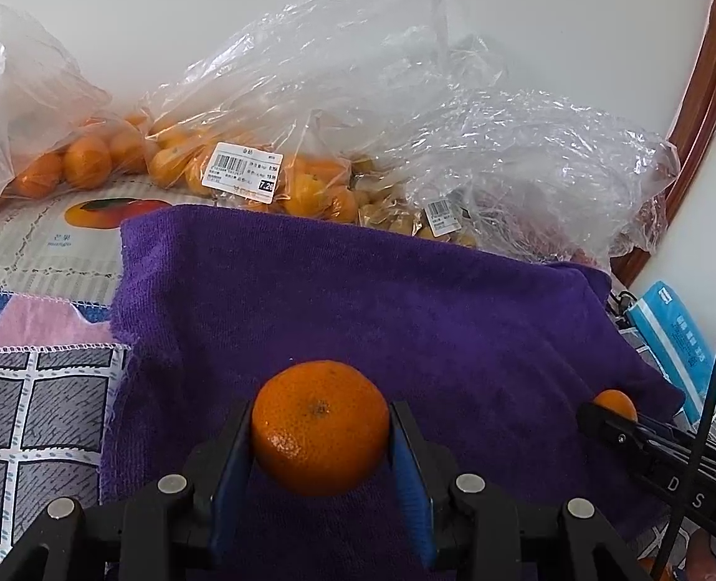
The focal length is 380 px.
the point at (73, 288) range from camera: 15.7 cm
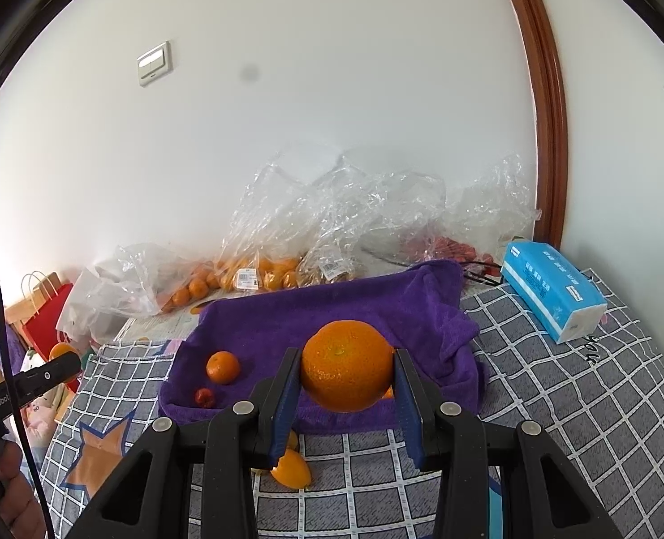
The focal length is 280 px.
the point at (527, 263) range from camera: 29.6 cm
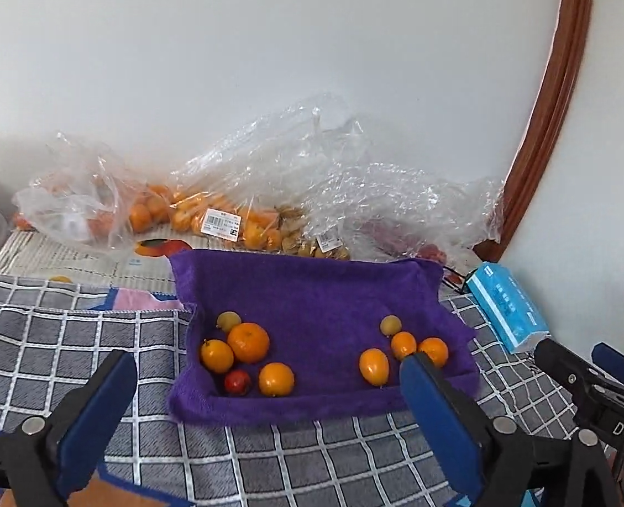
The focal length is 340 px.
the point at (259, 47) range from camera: 42.9 cm
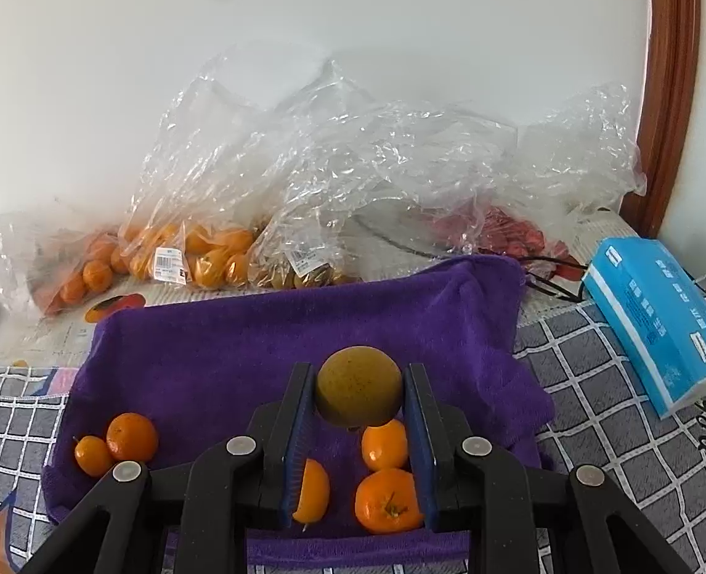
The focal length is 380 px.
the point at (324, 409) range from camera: 10.9 cm
